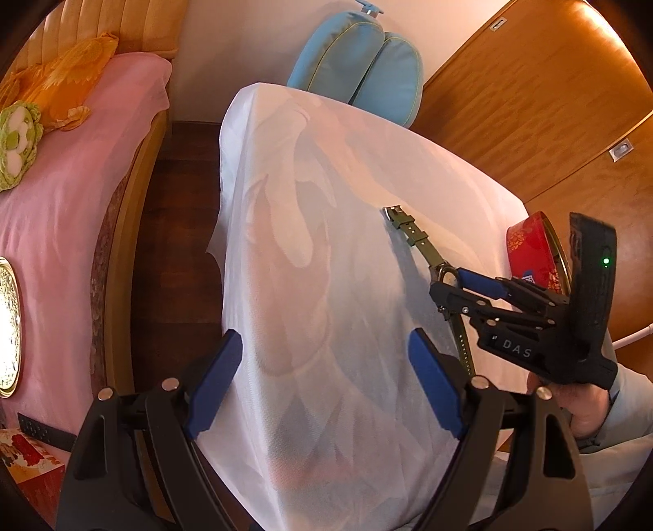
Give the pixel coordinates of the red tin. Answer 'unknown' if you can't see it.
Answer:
column 526, row 245
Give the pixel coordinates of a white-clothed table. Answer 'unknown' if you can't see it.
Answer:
column 327, row 205
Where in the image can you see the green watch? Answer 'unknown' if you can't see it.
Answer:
column 412, row 233
